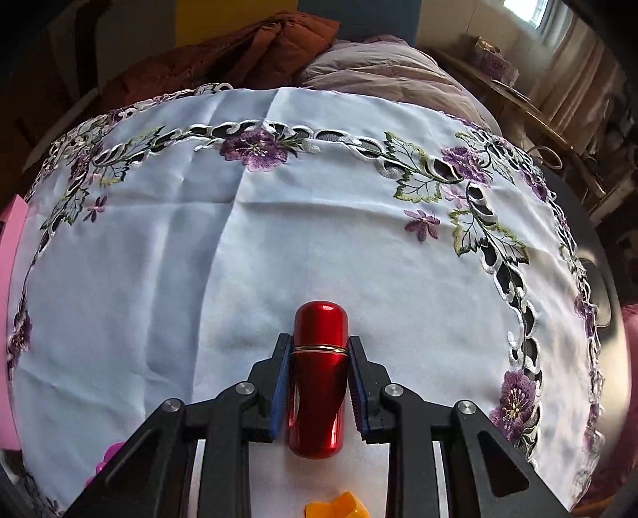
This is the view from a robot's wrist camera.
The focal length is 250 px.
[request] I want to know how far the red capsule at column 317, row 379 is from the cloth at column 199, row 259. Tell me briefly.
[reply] Looks like 95 millimetres.
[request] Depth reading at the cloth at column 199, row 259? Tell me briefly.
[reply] 133 millimetres from the camera.
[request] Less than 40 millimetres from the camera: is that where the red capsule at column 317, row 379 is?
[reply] No
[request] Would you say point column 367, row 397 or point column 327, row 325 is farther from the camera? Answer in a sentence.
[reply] I think point column 327, row 325.
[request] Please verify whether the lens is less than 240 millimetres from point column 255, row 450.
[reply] Yes
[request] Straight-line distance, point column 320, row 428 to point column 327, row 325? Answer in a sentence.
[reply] I'd say 46 millimetres.
